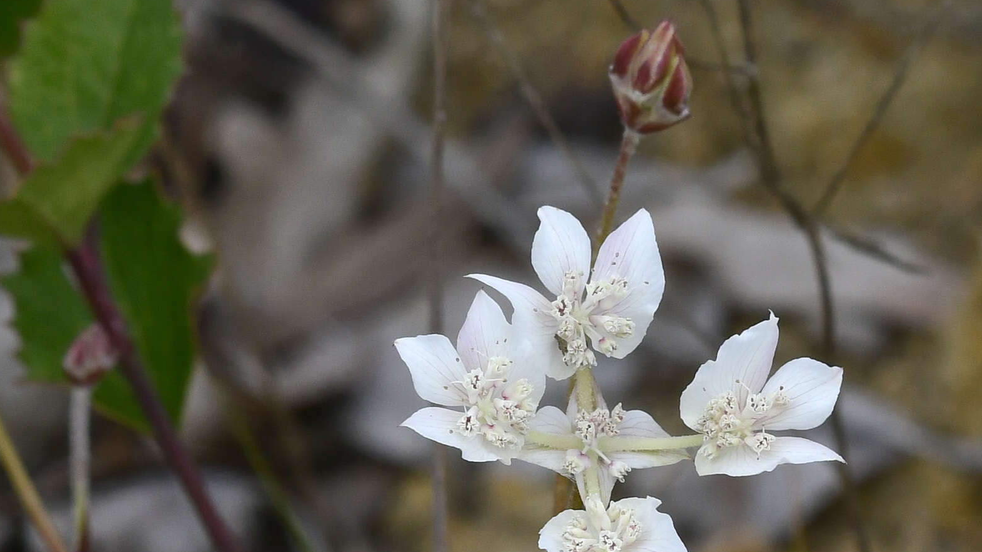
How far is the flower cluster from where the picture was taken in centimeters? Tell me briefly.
The flower cluster sits about 16.3cm away.
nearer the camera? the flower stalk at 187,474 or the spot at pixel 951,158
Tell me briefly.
Looks like the flower stalk at 187,474.
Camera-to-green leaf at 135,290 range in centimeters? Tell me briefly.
I'd estimate 21.4cm.
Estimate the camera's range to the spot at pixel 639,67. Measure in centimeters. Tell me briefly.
Depth: 16.5cm.
